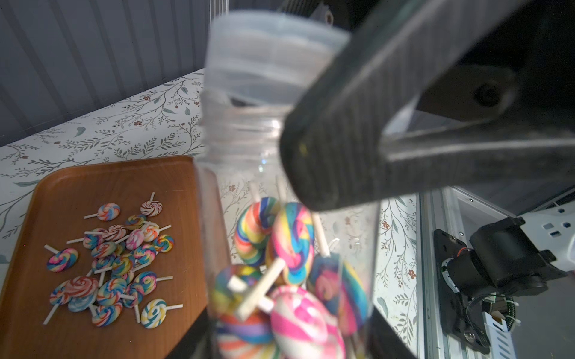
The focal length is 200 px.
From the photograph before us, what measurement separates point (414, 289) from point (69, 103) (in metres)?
0.710

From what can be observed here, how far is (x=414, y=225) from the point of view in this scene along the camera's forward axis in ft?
1.457

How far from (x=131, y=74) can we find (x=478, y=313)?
0.817 meters

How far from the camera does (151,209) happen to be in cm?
31.3

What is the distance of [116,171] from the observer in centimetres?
34.0

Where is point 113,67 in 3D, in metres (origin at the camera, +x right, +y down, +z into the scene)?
(-0.363, -0.218, 0.421)

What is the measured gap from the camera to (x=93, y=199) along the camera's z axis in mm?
302

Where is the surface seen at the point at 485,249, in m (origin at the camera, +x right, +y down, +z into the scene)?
(0.299, 0.100, 0.303)

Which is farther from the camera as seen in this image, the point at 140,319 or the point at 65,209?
the point at 65,209

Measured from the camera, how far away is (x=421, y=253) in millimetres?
403

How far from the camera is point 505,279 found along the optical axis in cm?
28.2

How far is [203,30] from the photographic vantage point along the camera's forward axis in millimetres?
579

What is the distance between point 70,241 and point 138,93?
36.9 cm

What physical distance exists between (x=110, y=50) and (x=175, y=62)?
160mm

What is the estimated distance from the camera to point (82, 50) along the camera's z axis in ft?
1.197

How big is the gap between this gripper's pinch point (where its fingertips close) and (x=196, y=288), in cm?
22.7

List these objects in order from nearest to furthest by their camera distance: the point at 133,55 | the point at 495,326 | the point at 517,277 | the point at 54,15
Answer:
the point at 517,277 → the point at 54,15 → the point at 495,326 → the point at 133,55

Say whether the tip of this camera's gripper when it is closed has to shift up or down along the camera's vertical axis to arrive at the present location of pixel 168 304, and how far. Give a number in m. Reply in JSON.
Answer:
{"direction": "down", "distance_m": 0.095}

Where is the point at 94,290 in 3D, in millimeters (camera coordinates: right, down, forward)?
(-225, 122, 234)

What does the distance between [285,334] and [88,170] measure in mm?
421

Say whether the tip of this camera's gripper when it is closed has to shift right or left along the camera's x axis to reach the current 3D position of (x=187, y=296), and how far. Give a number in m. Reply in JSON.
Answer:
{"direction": "left", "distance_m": 0.130}

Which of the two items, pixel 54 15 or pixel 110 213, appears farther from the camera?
pixel 54 15

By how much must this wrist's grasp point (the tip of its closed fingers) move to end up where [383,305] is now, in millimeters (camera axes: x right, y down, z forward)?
(153, 138, 225)

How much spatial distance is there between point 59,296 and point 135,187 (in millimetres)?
153

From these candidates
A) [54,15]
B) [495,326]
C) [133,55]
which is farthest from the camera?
[133,55]

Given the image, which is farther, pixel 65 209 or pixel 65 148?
pixel 65 148

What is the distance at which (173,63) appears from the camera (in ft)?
1.766
